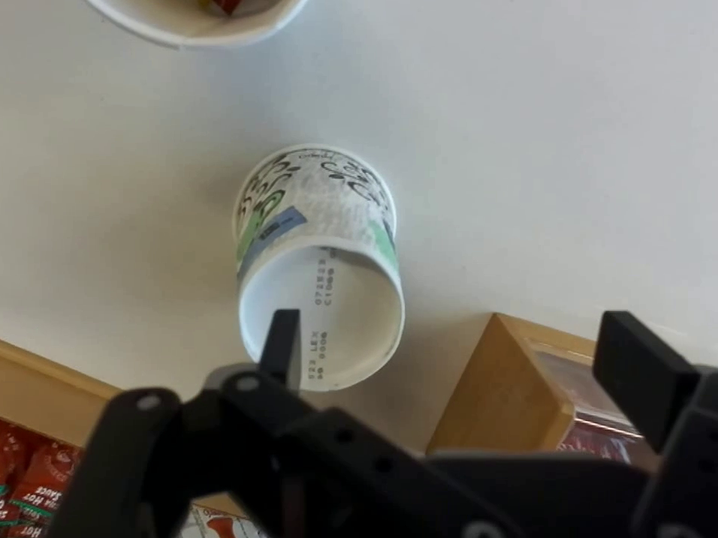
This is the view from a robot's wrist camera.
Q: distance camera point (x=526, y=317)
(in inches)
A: I'd estimate 13.2 in.
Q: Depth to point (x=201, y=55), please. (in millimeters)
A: Point (x=201, y=55) sits about 265 mm away.
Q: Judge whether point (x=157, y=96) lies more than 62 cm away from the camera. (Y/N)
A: N.
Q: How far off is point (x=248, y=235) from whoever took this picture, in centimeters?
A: Roughly 22.8 cm.
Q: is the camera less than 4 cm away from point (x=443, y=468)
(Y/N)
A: N.
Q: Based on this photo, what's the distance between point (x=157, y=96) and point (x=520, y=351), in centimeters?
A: Close to 22.6 cm.
